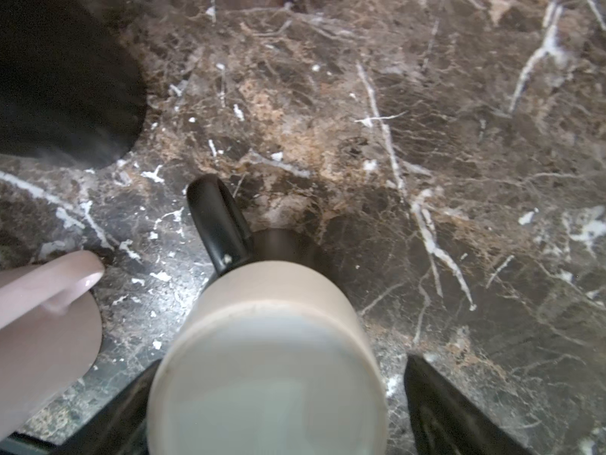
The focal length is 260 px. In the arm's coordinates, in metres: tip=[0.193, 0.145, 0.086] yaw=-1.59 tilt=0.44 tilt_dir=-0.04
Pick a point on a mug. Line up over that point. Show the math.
Mug: at (267, 382)
Spot straight below the gripper: (286, 371)
Gap right in the image ≈ -0.005 m
Gap up in the image ≈ 0.012 m, ignoring height (the point only appears below the landing spot because of the viewpoint)
Image right, in the arm's axes = (cos(yaw), sin(yaw)) = (cos(-1.59), sin(-1.59)) = (-0.019, -1.000)
Image up, in the arm's axes = (-sin(yaw), cos(yaw)) = (1.000, -0.019)
Move = gap right · image right + gap up · image up = -0.005 · (-0.019, -1.000) + 0.012 · (1.000, -0.019) = (0.012, 0.005) m
New position = tip + move = (0.193, 0.145) + (0.012, 0.005) = (0.205, 0.150) m
Length of the move = √(0.012² + 0.005²) = 0.013 m
Lined up to begin with (within 0.02 m)? 0.013 < 0.02, so yes
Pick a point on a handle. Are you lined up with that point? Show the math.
Handle: at (60, 280)
Spot straight below the gripper: (286, 371)
Gap right in the image ≈ -0.109 m
Gap up in the image ≈ 0.025 m
Image right, in the arm's axes = (cos(yaw), sin(yaw)) = (cos(-1.59), sin(-1.59)) = (-0.019, -1.000)
Image up, in the arm's axes = (-sin(yaw), cos(yaw)) = (1.000, -0.019)
Move = gap right · image right + gap up · image up = -0.109 · (-0.019, -1.000) + 0.025 · (1.000, -0.019) = (0.027, 0.109) m
New position = tip + move = (0.193, 0.145) + (0.027, 0.109) = (0.220, 0.254) m
Length of the move = √(0.027² + 0.109²) = 0.112 m
Lined up (within 0.02 m)? 0.112 ≥ 0.02, so no
